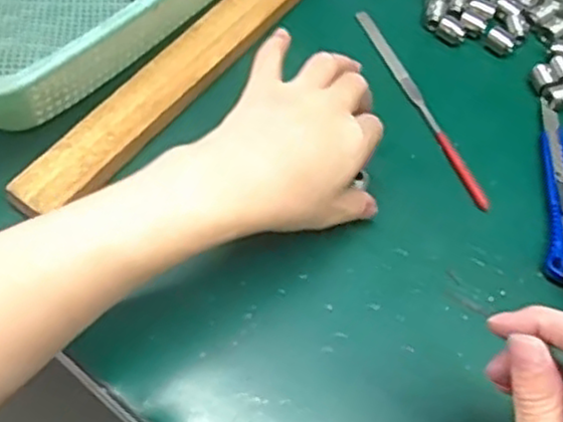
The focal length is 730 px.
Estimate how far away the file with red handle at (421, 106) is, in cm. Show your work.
Edge pixels: (360, 11), (487, 210)
Actual size ≈ 15.8 cm
Size in the image = √((487 - 360)² + (210 - 11)²) = 236 px
Depth = focal length · actual size / size in the image = 730 · 15.8 / 236 = 48.9 cm
